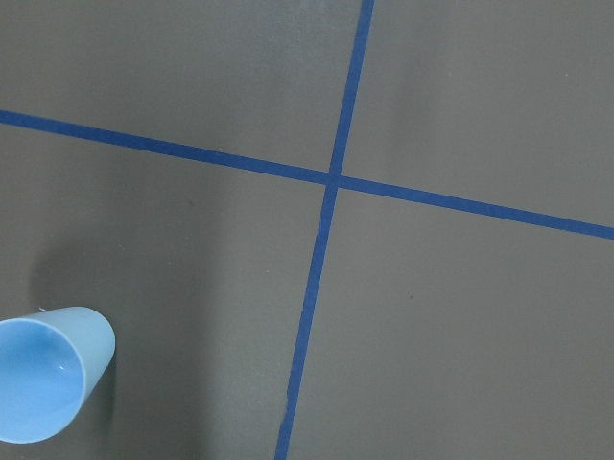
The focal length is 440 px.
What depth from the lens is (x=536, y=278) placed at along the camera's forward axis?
1.225 feet

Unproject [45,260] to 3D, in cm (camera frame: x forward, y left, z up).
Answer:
(34.3, 20.3, -2.5)

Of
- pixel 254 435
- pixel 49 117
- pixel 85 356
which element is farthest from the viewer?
pixel 254 435

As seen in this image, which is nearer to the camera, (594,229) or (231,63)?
(231,63)

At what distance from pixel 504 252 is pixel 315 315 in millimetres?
166

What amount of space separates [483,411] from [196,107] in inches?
13.61

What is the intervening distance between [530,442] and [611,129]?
276 mm

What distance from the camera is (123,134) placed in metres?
0.342

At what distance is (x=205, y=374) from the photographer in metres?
0.357

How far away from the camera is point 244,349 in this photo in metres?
0.358

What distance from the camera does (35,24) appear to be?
33.3cm

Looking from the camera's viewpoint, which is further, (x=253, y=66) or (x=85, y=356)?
(x=253, y=66)

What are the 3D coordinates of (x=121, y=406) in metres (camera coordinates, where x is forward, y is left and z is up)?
(0.354, 0.149, -0.143)

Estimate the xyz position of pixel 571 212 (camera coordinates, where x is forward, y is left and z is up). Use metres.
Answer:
(0.372, -0.223, 0.014)

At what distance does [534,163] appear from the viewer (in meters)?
0.368

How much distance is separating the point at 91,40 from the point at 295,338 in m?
0.281

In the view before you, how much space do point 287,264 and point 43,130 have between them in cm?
21.4

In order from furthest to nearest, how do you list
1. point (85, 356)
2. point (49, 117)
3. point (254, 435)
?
point (254, 435) > point (49, 117) > point (85, 356)

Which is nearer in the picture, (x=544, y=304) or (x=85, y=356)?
(x=85, y=356)

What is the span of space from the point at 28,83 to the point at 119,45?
0.075 meters

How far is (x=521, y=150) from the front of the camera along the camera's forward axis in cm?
36.6

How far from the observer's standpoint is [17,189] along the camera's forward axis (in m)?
0.338

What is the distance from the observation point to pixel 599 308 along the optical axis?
379mm
